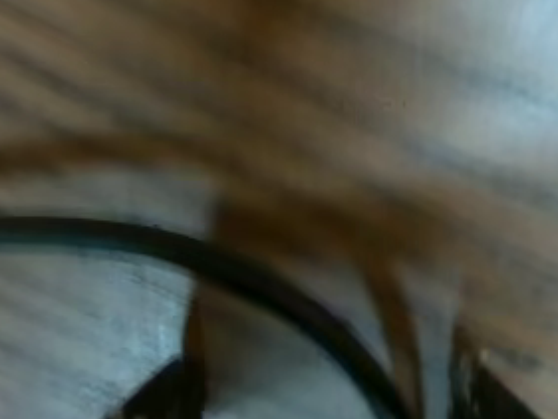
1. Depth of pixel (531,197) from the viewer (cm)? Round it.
9cm.
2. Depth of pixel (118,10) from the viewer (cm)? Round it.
8cm.
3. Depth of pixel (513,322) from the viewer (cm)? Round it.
9cm.
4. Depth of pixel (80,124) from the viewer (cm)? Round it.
9cm.
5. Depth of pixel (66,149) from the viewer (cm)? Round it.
9cm.
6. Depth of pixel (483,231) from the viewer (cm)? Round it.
9cm.
